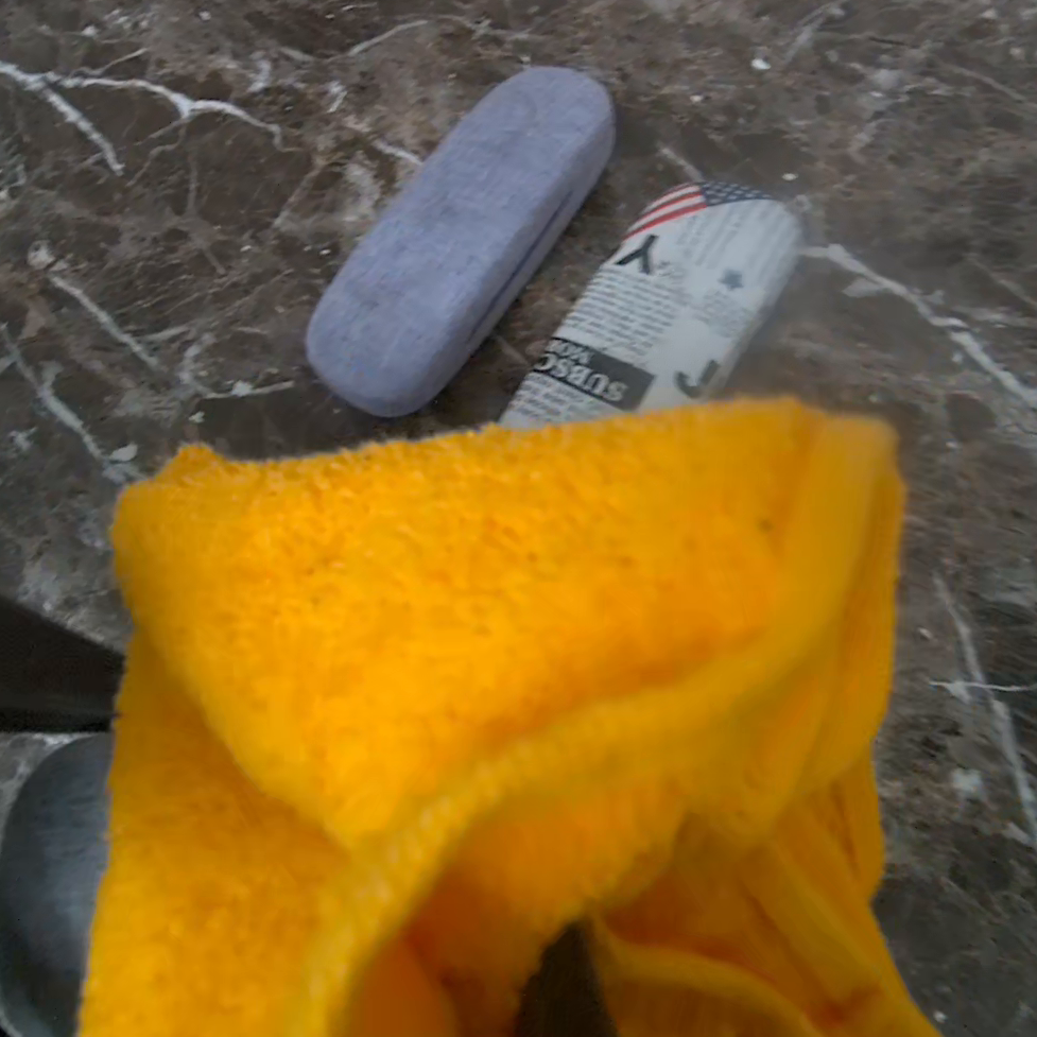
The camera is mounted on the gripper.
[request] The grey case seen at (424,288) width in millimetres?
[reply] around 60 millimeters
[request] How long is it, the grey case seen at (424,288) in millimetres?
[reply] around 156 millimeters
